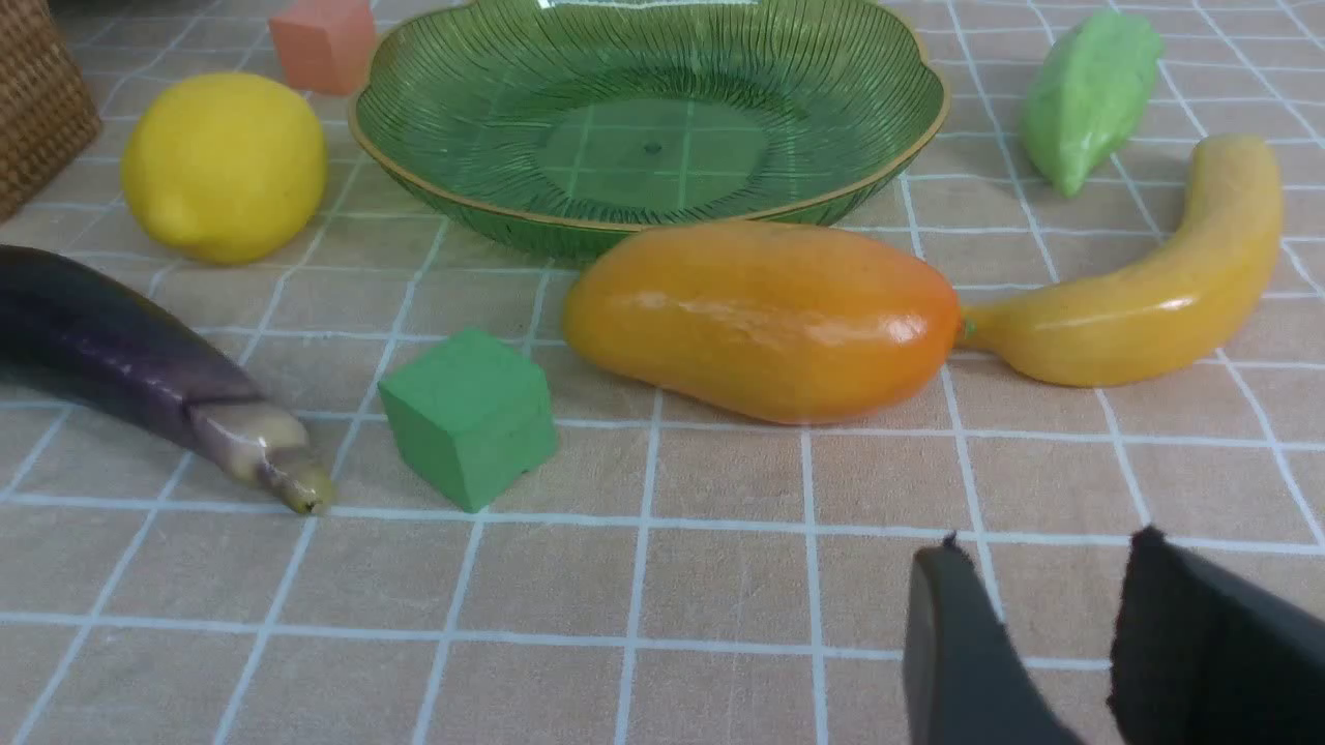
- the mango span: 12 cm
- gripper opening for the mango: 6 cm
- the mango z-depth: 27 cm
